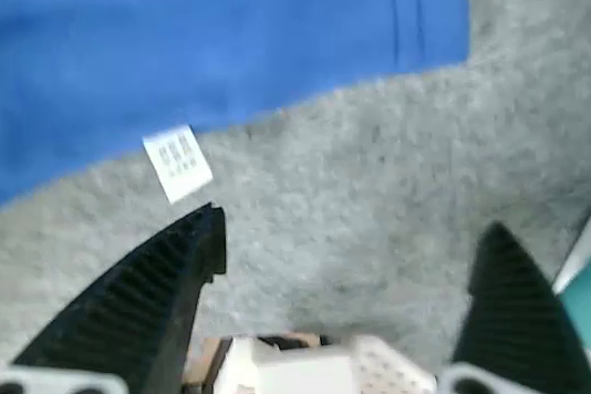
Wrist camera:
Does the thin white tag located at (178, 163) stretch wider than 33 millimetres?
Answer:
No
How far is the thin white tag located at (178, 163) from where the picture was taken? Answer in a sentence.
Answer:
From the lens, the thin white tag located at (178, 163) is about 17.3 centimetres away.
